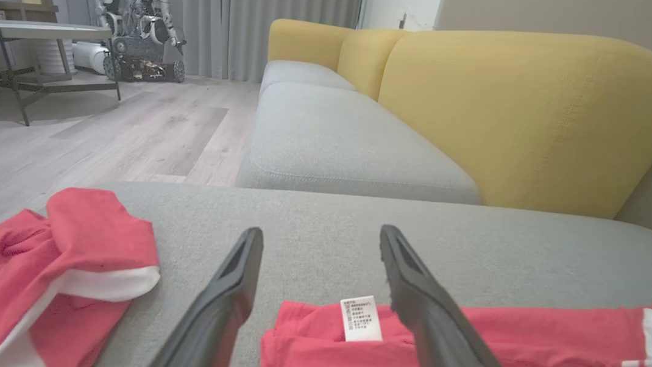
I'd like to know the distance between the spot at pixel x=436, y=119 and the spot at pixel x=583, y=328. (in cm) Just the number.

84.3

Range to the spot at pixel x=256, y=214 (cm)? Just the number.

36.9

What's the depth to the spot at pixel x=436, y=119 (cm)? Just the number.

100.5

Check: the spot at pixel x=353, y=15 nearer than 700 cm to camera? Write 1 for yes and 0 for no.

1

